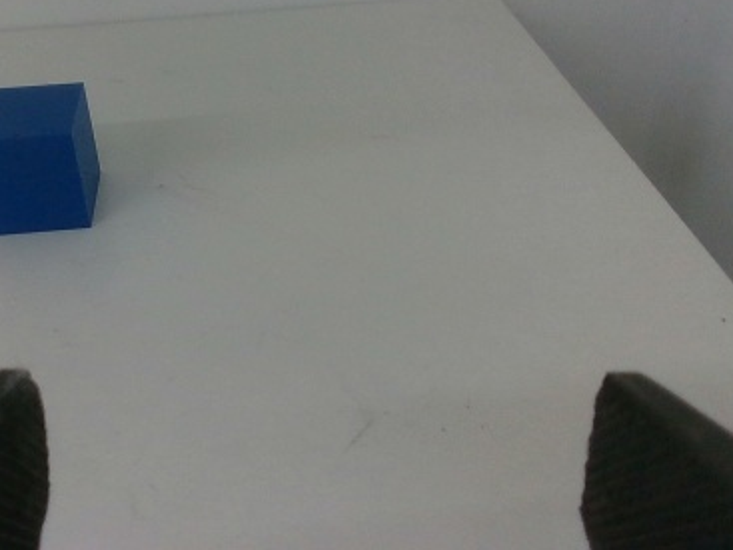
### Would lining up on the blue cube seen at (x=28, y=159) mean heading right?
No

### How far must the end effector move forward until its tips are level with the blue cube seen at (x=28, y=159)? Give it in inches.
About 10.7 in along the axis.

